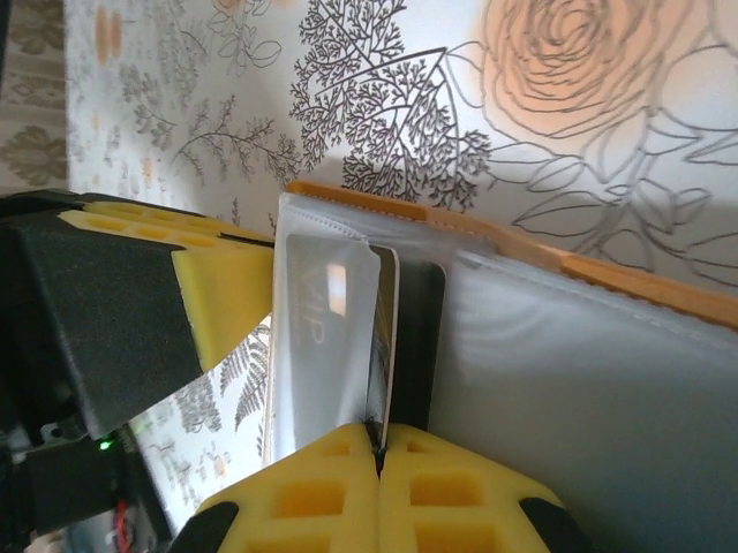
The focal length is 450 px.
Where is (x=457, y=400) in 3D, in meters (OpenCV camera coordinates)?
(0.015, 0.022, 0.081)

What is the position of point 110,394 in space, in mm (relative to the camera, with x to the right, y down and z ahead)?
(-69, 31, 118)

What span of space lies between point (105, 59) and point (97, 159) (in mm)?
84

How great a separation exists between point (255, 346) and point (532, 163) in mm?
131

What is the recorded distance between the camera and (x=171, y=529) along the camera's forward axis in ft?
0.984

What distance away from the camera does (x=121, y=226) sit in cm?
12.3

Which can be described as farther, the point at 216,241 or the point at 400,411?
the point at 216,241

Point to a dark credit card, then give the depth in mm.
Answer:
(383, 351), 85 mm

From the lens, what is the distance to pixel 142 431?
33.3 cm

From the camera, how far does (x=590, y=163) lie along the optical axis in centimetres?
7.8

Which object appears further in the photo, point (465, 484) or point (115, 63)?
point (115, 63)

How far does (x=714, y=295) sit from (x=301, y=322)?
0.085 metres

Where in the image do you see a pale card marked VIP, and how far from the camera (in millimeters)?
[317, 334], 109 millimeters

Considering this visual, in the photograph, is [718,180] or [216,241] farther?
[216,241]

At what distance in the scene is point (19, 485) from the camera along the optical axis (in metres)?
0.308

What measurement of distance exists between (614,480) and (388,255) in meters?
0.051

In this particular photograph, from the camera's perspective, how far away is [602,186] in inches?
3.03

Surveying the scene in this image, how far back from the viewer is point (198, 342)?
0.121m

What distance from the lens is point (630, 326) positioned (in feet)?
0.200
